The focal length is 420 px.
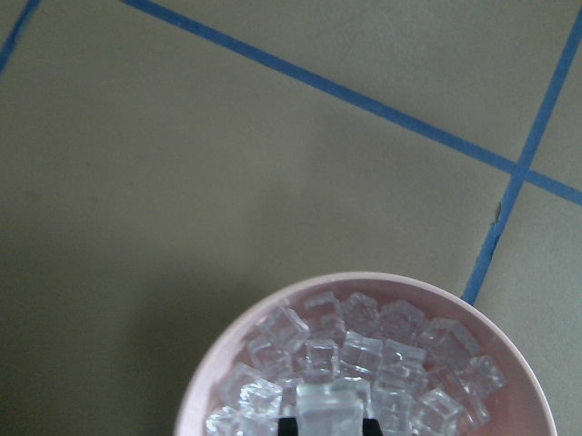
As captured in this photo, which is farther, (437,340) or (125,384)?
(125,384)

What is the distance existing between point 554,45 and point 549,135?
0.243ft

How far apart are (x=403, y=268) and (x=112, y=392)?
239 mm

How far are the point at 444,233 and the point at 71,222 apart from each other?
0.288 metres

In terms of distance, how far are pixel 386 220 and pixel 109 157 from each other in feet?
0.723

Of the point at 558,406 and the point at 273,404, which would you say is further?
the point at 558,406

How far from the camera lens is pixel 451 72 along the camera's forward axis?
0.333m

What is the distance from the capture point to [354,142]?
32.9 cm

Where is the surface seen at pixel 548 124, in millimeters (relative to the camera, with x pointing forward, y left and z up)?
(331, -202, 73)

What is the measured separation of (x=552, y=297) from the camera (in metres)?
0.322

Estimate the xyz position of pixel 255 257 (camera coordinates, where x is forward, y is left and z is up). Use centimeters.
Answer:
(32.3, 2.8, -3.1)

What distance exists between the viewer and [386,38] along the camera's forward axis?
335 mm

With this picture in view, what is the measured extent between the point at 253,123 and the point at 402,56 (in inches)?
5.11

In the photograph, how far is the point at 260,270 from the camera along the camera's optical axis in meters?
0.322

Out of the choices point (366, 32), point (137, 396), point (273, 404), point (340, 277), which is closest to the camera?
point (340, 277)

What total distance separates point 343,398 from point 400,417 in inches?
4.78

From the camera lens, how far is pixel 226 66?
0.333 meters

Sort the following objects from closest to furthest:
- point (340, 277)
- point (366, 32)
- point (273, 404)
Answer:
point (340, 277)
point (273, 404)
point (366, 32)

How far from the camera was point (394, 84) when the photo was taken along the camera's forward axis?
33.3 centimetres

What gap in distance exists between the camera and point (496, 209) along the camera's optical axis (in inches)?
12.84

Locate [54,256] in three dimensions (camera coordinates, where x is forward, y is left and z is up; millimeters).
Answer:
(322, 182, -31)

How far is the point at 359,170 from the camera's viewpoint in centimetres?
32.8
